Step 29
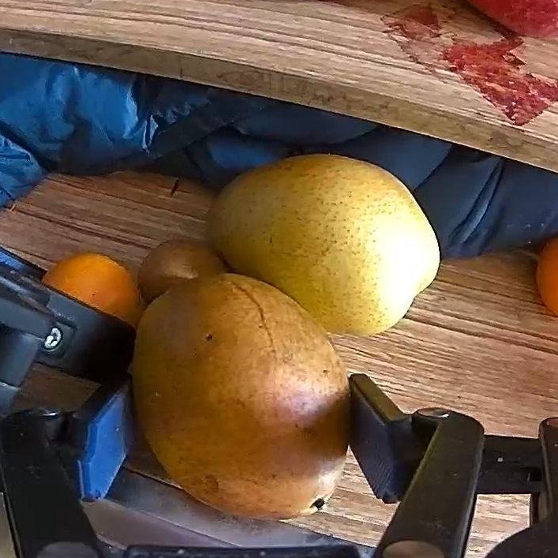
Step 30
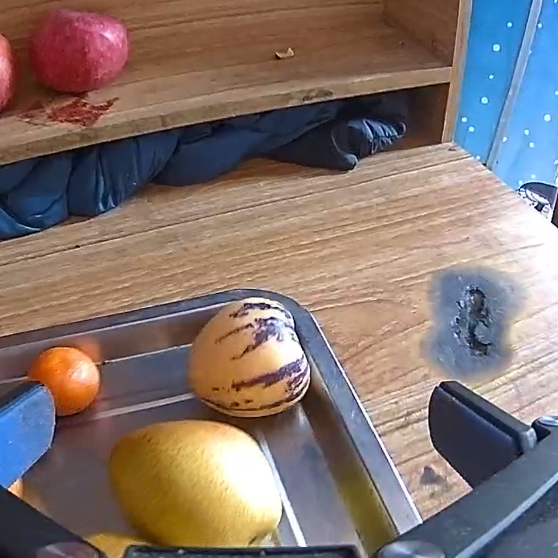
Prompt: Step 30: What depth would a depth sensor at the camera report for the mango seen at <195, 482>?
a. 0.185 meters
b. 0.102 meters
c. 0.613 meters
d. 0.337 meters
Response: a.

